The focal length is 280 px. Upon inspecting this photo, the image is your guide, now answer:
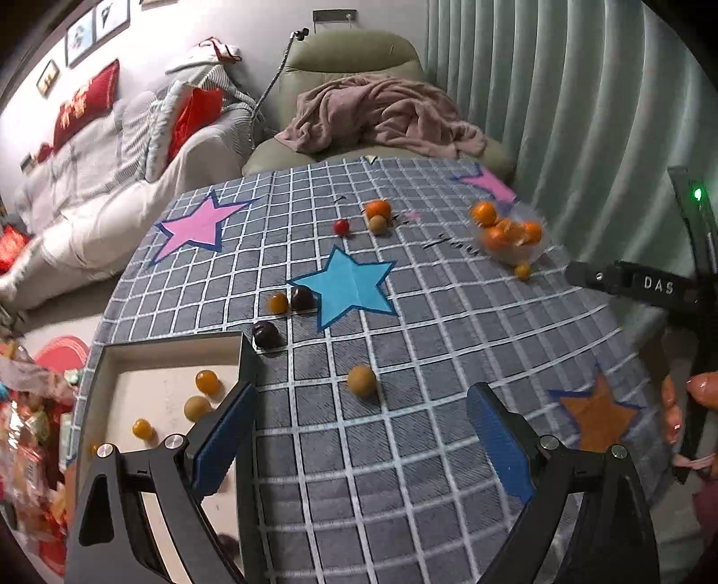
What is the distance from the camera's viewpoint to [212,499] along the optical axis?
165mm

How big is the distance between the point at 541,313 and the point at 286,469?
0.323 m

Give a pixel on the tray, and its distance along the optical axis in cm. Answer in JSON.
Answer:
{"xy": [249, 359], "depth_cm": 24.1}

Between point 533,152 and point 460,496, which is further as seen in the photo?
point 533,152

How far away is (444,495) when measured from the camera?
17.6cm

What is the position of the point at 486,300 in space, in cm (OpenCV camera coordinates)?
(14.6, -0.7, 30.2)

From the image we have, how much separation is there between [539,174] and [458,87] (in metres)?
0.701

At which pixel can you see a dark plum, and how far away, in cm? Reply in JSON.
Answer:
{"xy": [265, 334], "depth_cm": 25.8}

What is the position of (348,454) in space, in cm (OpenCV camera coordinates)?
(-1.1, 12.0, 20.2)

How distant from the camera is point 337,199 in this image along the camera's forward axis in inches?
17.75

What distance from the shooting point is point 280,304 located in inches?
11.35

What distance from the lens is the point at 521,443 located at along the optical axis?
66 mm

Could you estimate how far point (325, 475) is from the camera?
19.1 centimetres

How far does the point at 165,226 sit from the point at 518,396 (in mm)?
634

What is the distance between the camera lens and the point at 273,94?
3.655 feet

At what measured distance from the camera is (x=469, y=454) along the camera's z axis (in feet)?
0.643

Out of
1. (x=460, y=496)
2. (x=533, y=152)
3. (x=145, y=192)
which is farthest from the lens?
(x=145, y=192)

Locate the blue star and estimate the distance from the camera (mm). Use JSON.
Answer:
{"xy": [348, 285], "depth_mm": 321}

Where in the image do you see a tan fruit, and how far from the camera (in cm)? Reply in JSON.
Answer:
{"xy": [361, 380], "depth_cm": 22.4}

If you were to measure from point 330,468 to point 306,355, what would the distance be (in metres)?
0.109

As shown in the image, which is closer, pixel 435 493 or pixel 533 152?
pixel 435 493
